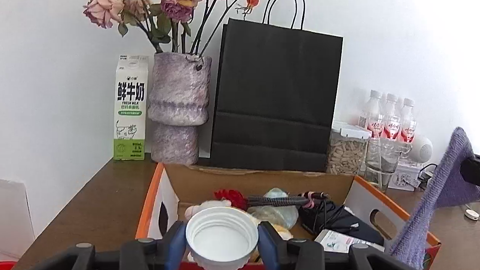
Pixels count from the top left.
Q1. How much is the width of the milk carton?
A1. around 7.1 centimeters

Q2. From where this photo was taken, how far away is the cardboard box near (177, 187)?
A2. around 43.9 centimeters

Q3. Before I go further, how long is the milk carton?
A3. around 23.7 centimeters

